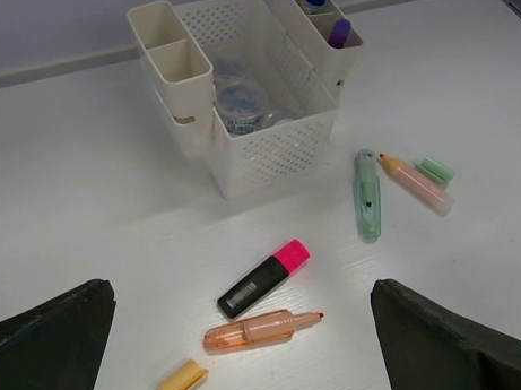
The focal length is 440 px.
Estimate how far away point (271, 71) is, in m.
0.53
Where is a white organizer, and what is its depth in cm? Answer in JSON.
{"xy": [262, 158], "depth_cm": 44.8}
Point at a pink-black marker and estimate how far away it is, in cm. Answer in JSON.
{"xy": [293, 254], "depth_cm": 44.8}
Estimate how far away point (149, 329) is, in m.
0.41
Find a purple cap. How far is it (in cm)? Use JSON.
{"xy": [340, 32], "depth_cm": 44.1}
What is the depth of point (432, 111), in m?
0.59
